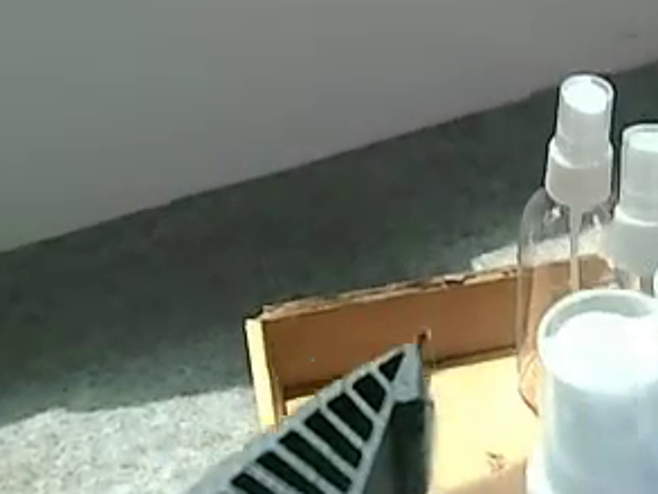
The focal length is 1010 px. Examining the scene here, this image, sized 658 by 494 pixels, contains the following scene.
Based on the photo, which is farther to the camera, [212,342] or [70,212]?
[70,212]

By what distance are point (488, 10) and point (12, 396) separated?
11.94 inches

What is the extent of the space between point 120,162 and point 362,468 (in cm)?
41.5

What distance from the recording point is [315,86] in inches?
20.71

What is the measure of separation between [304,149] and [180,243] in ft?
0.285

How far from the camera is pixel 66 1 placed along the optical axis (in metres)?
0.454

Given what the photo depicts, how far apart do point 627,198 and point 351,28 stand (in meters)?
0.257

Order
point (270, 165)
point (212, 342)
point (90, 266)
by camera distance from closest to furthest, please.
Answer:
point (212, 342) < point (90, 266) < point (270, 165)

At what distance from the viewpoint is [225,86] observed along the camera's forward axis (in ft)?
1.663

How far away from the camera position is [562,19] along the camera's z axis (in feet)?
1.847

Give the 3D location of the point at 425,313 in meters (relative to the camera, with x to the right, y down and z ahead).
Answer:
(0.039, 0.027, 0.412)

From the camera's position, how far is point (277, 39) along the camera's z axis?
503mm

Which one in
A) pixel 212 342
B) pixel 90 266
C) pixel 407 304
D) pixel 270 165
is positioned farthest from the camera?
pixel 270 165

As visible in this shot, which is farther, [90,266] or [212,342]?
[90,266]

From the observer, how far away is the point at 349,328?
1.346ft

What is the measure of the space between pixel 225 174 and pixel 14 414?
16.5 centimetres

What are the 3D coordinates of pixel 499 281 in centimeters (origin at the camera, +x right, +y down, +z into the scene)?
(6.9, 1.4, 40.7)

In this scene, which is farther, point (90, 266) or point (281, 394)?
point (90, 266)

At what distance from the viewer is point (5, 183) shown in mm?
493

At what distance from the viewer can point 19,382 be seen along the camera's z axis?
442 mm

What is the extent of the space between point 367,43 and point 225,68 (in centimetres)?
7.5

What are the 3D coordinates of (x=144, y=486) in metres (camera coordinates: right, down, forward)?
(-0.068, 0.089, 0.395)

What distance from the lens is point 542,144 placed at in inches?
21.54
